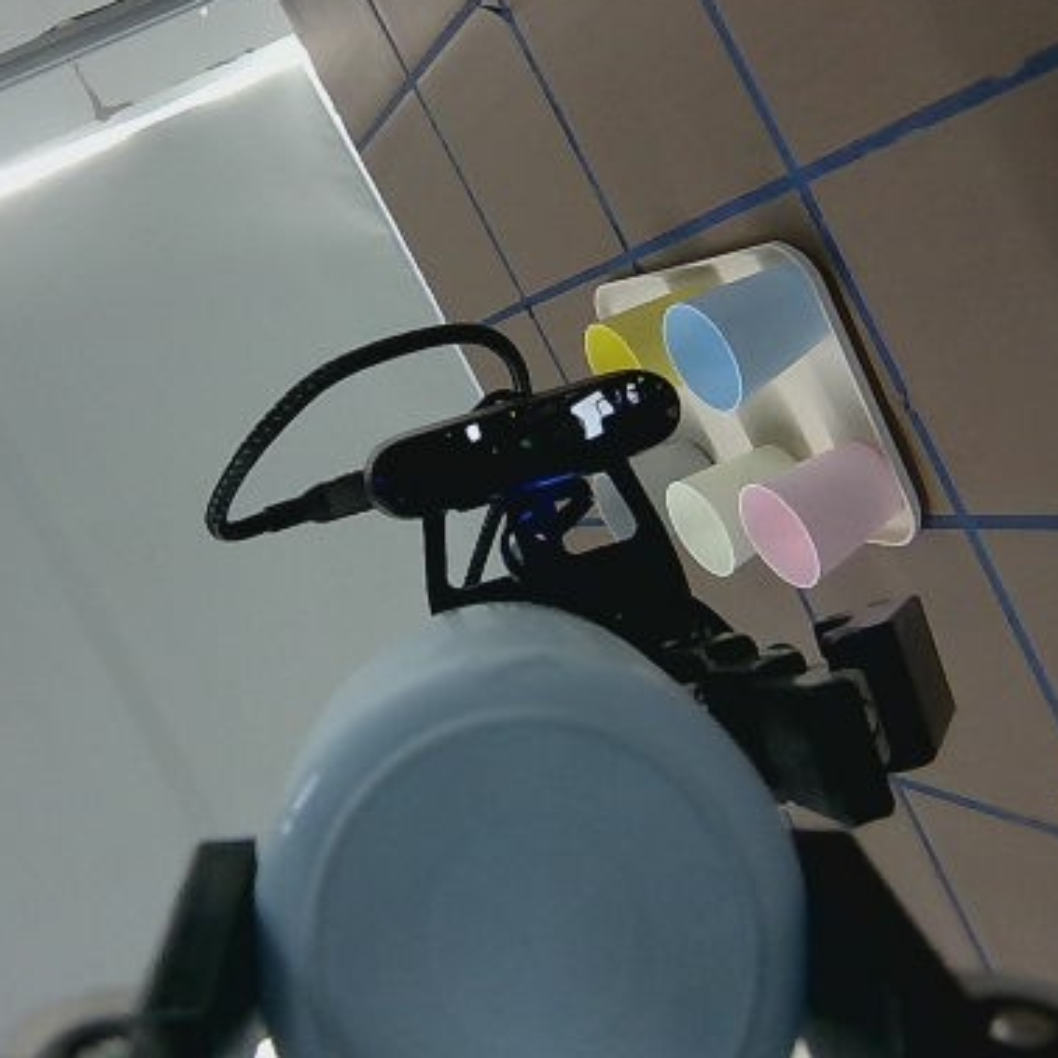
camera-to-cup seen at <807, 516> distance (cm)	82.0
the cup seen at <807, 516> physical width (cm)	6.5
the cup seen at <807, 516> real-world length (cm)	10.3
